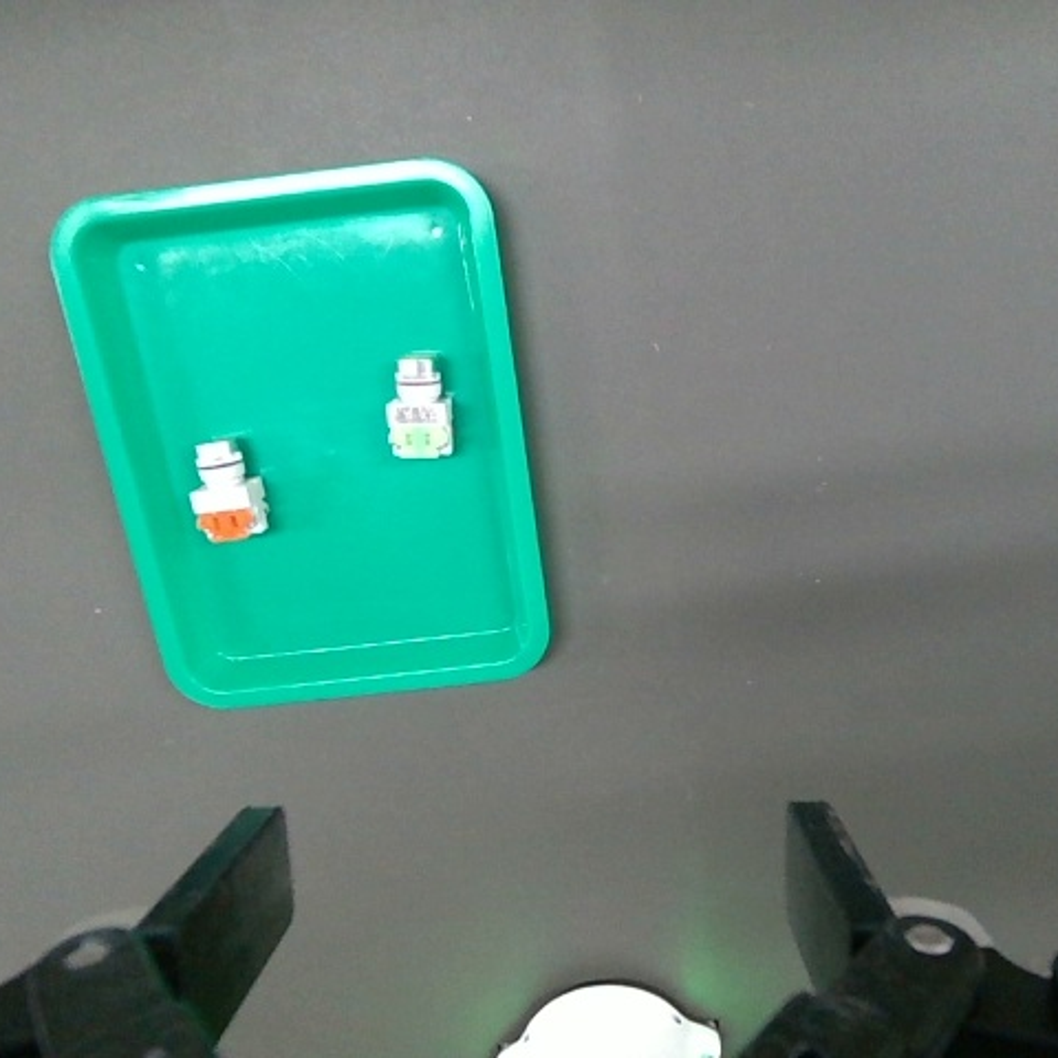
would the green tray be more than 60 centimetres across
No.
What is the depth value of the green tray (centimetres)? Reply in plain English.
Its depth is about 53.4 centimetres.
